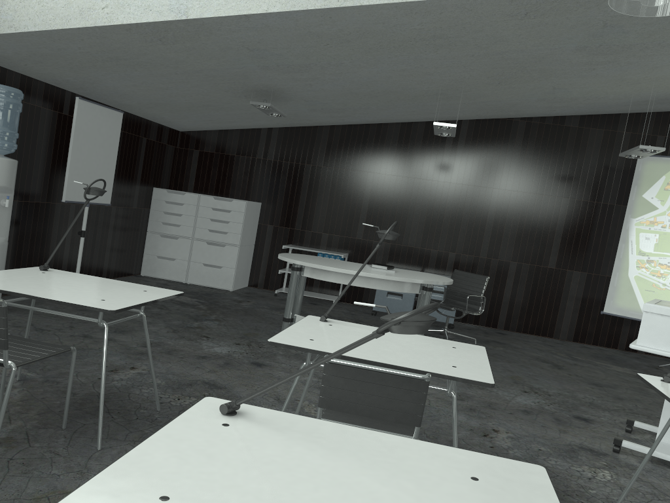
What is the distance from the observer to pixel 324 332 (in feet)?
8.64

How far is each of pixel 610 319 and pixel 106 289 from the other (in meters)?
6.25

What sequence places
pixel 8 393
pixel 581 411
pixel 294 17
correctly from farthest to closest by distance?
pixel 581 411 > pixel 294 17 > pixel 8 393

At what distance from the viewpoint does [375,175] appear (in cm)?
760

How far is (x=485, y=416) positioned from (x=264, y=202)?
4.82 metres

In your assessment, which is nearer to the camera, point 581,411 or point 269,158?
point 581,411

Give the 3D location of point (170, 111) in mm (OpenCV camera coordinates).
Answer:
(-1908, -1620, 6729)

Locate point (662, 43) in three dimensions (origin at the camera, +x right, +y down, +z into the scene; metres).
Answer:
(2.46, -1.56, 4.36)

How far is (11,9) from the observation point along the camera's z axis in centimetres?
401

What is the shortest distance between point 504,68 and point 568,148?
102 inches

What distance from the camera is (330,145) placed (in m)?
7.71

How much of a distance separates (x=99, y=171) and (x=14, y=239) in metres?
1.00

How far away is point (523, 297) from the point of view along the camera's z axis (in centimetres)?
733

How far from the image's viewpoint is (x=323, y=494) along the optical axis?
116 centimetres

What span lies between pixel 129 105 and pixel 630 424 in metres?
5.63

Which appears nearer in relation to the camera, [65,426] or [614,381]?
[65,426]

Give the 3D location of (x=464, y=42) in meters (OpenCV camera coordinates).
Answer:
(0.96, -1.55, 4.32)

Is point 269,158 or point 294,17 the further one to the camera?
point 269,158

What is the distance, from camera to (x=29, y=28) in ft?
13.1

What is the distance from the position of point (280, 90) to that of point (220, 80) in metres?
0.64

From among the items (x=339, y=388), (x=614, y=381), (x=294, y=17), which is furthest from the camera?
(x=614, y=381)

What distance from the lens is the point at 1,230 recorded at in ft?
14.9

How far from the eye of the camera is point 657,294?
6.22 metres
